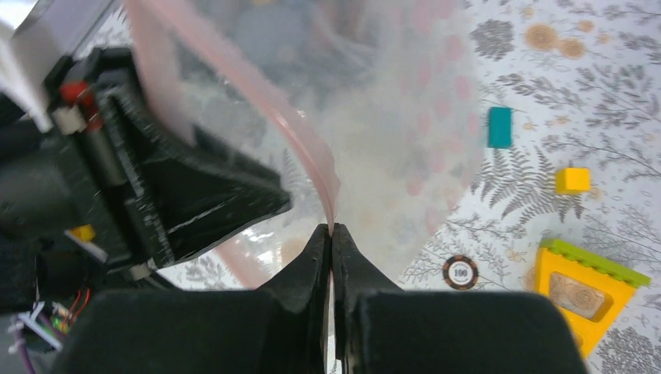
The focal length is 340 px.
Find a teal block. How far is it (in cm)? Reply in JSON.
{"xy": [499, 127], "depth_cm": 41.3}
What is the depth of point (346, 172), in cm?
43.3
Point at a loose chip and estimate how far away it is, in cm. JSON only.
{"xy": [461, 271], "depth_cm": 38.9}
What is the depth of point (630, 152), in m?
0.396
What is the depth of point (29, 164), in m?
0.141
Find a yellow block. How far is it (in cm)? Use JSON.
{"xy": [573, 179], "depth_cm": 37.4}
